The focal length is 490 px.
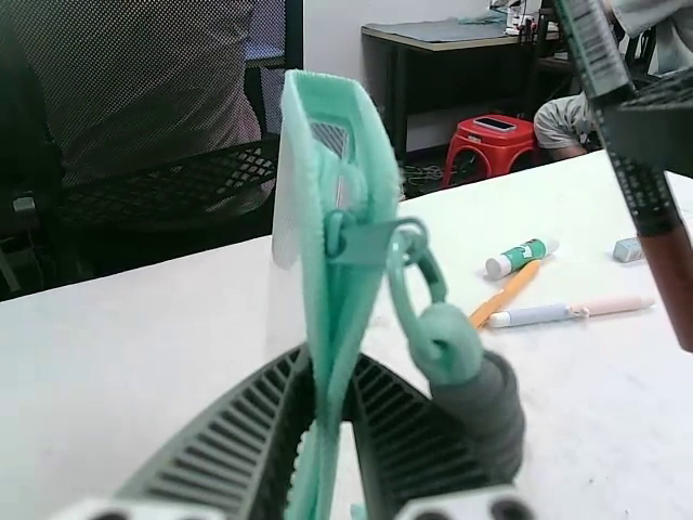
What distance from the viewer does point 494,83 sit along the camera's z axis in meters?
2.871

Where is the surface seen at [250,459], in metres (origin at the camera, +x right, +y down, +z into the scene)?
(-0.018, 0.036, 0.089)

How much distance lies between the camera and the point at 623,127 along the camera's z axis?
0.117 metres

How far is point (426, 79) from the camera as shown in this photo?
266.7cm

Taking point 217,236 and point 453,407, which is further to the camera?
point 217,236

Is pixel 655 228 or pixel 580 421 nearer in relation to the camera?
pixel 655 228

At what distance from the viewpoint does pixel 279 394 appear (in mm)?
108

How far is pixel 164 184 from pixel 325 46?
187.1 centimetres

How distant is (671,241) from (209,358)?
31.1 centimetres

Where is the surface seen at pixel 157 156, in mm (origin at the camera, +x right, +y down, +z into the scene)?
(-343, -189, 883)

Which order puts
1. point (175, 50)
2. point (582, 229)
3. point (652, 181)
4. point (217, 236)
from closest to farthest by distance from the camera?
point (652, 181) → point (582, 229) → point (175, 50) → point (217, 236)

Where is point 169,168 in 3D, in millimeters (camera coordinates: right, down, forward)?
(-297, -155, 815)

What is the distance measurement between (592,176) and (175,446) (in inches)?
25.48

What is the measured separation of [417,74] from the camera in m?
2.627

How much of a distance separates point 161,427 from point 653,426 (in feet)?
0.999

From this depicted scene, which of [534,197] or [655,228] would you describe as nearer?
[655,228]

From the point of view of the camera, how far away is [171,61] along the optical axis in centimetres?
80.6

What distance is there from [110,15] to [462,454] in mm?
836

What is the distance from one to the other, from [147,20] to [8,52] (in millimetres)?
200

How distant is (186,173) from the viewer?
0.833 meters

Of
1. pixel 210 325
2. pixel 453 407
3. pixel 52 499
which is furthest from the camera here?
pixel 210 325

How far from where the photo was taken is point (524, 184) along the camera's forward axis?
60.6 cm

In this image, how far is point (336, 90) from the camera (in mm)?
142
